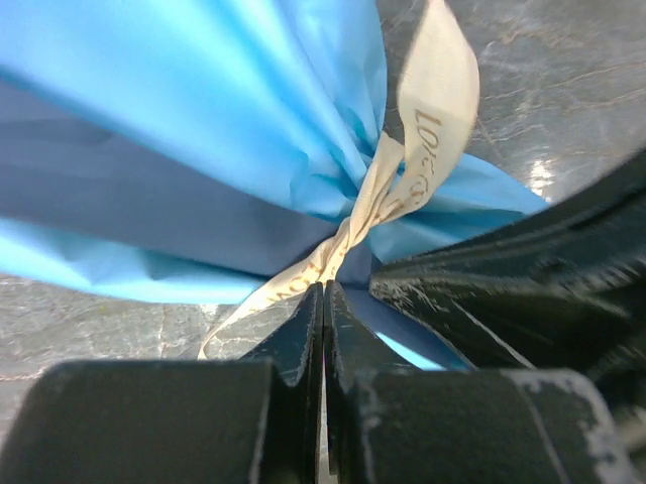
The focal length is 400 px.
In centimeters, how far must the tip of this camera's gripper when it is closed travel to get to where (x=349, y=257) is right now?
2.5

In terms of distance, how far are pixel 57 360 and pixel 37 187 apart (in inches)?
5.49

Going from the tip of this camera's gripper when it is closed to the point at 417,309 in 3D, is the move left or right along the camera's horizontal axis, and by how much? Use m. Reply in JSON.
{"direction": "right", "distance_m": 0.037}

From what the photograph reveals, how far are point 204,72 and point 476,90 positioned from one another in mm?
93

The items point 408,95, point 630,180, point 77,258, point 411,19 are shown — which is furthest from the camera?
point 411,19

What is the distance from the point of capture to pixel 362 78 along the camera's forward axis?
16.5 cm

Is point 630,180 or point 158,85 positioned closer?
point 630,180

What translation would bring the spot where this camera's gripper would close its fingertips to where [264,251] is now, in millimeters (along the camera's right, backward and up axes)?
(-24, -12, 15)

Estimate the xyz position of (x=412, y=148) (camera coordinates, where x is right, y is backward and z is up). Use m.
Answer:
(0.029, -0.136, 0.033)

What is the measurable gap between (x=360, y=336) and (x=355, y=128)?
10.1 cm

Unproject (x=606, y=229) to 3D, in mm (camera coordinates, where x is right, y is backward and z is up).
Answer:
(68, -96, 4)

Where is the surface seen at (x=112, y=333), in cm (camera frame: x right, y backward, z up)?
(-11.9, -21.5, -4.9)

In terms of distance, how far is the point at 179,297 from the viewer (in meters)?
0.164

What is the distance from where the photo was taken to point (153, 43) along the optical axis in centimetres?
13.0

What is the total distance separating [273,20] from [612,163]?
19.9 centimetres

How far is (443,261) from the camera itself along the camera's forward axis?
0.140 metres

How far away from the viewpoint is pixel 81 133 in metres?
0.124

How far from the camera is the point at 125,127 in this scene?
128mm

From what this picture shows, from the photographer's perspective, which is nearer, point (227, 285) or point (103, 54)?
point (103, 54)

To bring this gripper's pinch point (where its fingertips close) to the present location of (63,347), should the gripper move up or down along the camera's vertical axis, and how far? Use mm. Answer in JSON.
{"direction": "down", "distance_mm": 38}

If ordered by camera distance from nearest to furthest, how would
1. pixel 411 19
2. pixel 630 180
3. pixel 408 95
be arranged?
pixel 630 180, pixel 408 95, pixel 411 19

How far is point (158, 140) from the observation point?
5.22 inches

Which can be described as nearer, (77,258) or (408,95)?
(408,95)

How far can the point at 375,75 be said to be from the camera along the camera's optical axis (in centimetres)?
17.4

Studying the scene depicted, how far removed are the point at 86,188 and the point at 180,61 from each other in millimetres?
53

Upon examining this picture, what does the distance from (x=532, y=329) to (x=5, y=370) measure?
0.261 meters

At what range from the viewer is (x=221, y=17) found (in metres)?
0.137
